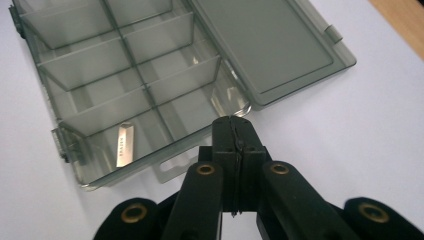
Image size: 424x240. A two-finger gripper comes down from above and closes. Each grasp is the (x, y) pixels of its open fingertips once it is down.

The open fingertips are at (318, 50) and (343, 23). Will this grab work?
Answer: Yes

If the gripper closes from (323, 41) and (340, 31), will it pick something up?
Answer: Yes

